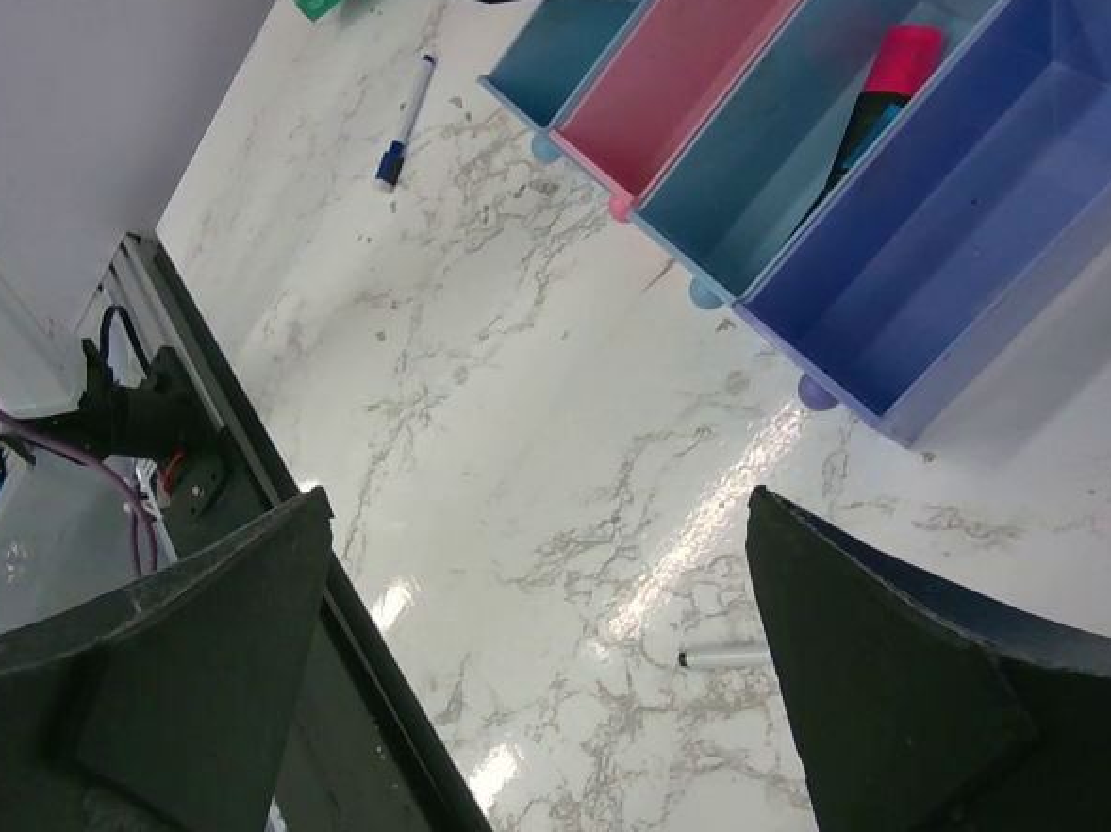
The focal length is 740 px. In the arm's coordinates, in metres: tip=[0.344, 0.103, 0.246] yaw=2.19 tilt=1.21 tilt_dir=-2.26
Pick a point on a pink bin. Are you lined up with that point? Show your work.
Pink bin: pixel (727, 4)
Where the gripper would land, going straight down: (829, 564)
Error right in the image ≈ -0.011 m
Error up in the image ≈ 0.285 m
Image right, in the arm's axes = (cos(yaw), sin(yaw)) = (cos(2.19), sin(2.19)) = (-0.580, 0.814)
Image up, in the arm's axes = (-sin(yaw), cos(yaw)) = (-0.814, -0.580)
Move = error right * image right + error up * image up = -0.011 * (-0.580, 0.814) + 0.285 * (-0.814, -0.580) = (-0.226, -0.174) m
Goal = tip + move = (0.344, 0.103) + (-0.226, -0.174) = (0.118, -0.071) m
Distance to move = sqrt((-0.226)^2 + (-0.174)^2) = 0.285 m
Lined up (within 0.02 m)? 0.285 >= 0.02, so no
